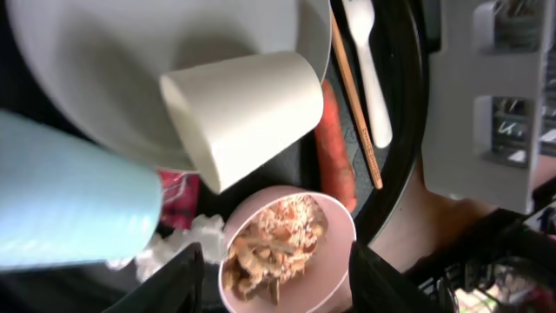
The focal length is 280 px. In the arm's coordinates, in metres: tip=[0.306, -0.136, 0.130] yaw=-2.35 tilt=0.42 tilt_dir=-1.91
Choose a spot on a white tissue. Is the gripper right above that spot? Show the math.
White tissue: pixel (205, 234)
Going straight down, the gripper lands at: (231, 187)
Offset right in the image: about -0.012 m
Offset up in the image: about -0.045 m
Image right, in the arm's axes = (cos(yaw), sin(yaw)) = (cos(-2.35), sin(-2.35)) = (-0.703, -0.711)
Image up, in the arm's axes = (-sin(yaw), cos(yaw)) = (0.711, -0.703)
Move = offset right * image right + offset up * image up = -0.012 * (-0.703, -0.711) + (-0.045) * (0.711, -0.703) = (-0.024, 0.040) m
Target = tip + move = (0.306, -0.136) + (-0.024, 0.040) = (0.282, -0.096) m
Length of the move = sqrt((-0.024)^2 + 0.040^2) = 0.047 m
Lined up (within 0.02 m)? 0.047 >= 0.02, so no
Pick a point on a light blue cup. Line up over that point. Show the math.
Light blue cup: pixel (82, 196)
Going straight down, the gripper lands at: (231, 187)
Offset right in the image: about -0.071 m
Offset up in the image: about 0.003 m
Image right, in the arm's axes = (cos(yaw), sin(yaw)) = (cos(-2.35), sin(-2.35)) = (-0.703, -0.711)
Image up, in the arm's axes = (-sin(yaw), cos(yaw)) = (0.711, -0.703)
Move = offset right * image right + offset up * image up = -0.071 * (-0.703, -0.711) + 0.003 * (0.711, -0.703) = (0.052, 0.048) m
Target = tip + move = (0.306, -0.136) + (0.052, 0.048) = (0.358, -0.088) m
Length of the move = sqrt(0.052^2 + 0.048^2) = 0.071 m
Lined up before the move (within 0.02 m)? 0.071 >= 0.02, so no
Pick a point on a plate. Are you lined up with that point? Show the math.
Plate: pixel (101, 46)
Going straight down, the gripper lands at: (231, 187)
Offset right in the image: about -0.062 m
Offset up in the image: about 0.075 m
Image right, in the arm's axes = (cos(yaw), sin(yaw)) = (cos(-2.35), sin(-2.35)) = (-0.703, -0.711)
Image up, in the arm's axes = (-sin(yaw), cos(yaw)) = (0.711, -0.703)
Move = offset right * image right + offset up * image up = -0.062 * (-0.703, -0.711) + 0.075 * (0.711, -0.703) = (0.097, -0.009) m
Target = tip + move = (0.306, -0.136) + (0.097, -0.009) = (0.403, -0.145) m
Length of the move = sqrt(0.097^2 + (-0.009)^2) = 0.097 m
Lined up (within 0.02 m)? 0.097 >= 0.02, so no
